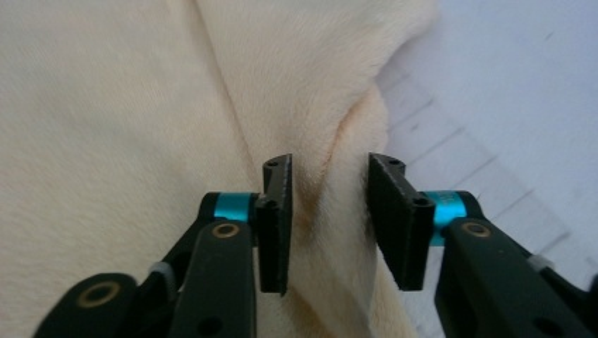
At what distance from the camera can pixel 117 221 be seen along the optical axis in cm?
13.7

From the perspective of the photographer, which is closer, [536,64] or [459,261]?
[459,261]

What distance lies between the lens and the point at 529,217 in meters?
0.13

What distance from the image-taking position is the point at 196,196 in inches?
5.49

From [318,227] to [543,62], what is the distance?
14.5 cm

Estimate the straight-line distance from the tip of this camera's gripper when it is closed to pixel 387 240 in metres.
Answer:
0.03

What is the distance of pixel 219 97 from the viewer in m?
0.17

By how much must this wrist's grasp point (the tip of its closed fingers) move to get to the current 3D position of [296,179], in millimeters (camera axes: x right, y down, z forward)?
(-9, -2, 7)

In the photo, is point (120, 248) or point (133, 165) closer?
point (120, 248)

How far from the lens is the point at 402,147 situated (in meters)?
0.14

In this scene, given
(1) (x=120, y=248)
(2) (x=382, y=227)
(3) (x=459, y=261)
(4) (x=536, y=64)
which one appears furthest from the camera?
(4) (x=536, y=64)

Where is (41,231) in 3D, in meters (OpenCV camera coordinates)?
(-0.120, 0.030, 0.142)

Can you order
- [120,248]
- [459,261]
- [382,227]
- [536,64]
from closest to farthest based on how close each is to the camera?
[459,261], [382,227], [120,248], [536,64]

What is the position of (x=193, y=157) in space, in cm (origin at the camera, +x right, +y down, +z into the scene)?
(-5.2, -0.6, 15.2)

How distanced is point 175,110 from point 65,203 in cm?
7.0

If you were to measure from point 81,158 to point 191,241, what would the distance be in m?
0.13

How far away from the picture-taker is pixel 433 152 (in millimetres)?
142

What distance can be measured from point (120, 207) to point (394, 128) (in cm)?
13.5

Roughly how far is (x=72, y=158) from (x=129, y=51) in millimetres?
75

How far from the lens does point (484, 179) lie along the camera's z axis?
135 mm

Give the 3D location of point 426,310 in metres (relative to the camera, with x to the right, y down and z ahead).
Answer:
(0.045, 0.049, 0.106)

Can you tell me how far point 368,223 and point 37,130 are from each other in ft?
0.63

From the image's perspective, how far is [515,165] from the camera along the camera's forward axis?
0.14 m

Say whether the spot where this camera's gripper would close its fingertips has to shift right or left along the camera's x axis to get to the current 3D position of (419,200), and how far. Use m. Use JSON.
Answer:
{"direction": "right", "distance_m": 0.021}

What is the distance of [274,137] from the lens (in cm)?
13.6

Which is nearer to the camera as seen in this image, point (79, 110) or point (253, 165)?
point (253, 165)

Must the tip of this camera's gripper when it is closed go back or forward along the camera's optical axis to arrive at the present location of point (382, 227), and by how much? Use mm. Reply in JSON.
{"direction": "back", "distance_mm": 23}
